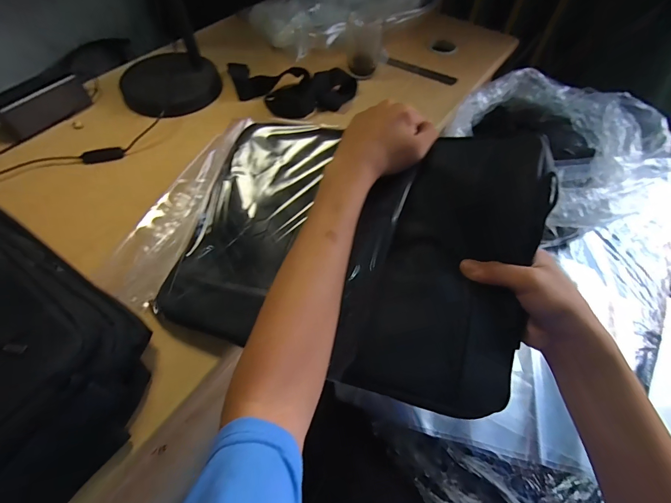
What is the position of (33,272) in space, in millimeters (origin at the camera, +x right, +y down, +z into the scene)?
(-287, 20, 311)

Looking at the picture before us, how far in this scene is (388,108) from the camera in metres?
0.33

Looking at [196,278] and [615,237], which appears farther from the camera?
[615,237]

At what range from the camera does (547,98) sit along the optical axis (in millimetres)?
671

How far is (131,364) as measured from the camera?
0.31 metres

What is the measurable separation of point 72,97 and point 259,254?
1.529 feet

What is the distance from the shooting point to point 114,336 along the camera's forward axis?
296mm

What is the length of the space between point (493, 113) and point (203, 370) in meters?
0.69

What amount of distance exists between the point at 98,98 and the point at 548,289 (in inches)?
28.33

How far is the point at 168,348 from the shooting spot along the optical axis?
343 mm

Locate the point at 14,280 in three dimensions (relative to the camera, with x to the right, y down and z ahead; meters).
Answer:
(-0.290, 0.026, 0.296)

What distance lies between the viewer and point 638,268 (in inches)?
24.18

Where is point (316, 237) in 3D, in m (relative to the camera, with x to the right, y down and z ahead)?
(-0.017, -0.012, 0.288)

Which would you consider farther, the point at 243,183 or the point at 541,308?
the point at 243,183

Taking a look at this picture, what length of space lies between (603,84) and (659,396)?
1018mm

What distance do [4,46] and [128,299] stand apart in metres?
1.01

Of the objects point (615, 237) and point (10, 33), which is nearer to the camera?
point (615, 237)

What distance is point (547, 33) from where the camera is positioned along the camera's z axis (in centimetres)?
89.8

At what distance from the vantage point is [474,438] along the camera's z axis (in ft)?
1.42

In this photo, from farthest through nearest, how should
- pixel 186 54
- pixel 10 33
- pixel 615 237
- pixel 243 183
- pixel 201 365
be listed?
pixel 10 33
pixel 615 237
pixel 186 54
pixel 243 183
pixel 201 365

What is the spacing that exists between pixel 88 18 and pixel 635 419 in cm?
144.5

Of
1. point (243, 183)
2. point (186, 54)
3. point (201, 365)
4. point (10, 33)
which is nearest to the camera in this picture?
point (201, 365)

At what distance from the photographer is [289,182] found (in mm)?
389
